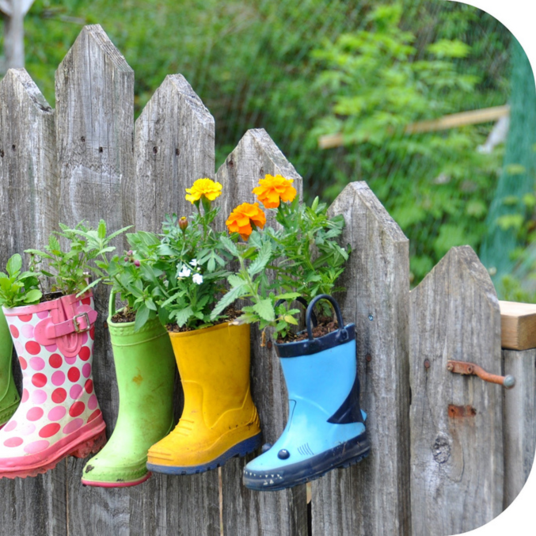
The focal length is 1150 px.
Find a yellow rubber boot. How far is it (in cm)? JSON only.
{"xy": [210, 402], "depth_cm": 132.9}
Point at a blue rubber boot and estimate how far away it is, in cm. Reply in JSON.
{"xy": [314, 411], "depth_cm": 127.0}
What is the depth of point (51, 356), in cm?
140.1
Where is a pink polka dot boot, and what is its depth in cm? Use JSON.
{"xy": [47, 393], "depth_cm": 141.1}
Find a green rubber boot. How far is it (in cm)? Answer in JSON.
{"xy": [136, 403], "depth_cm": 137.6}
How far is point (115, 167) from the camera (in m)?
1.476
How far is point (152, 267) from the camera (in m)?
1.323
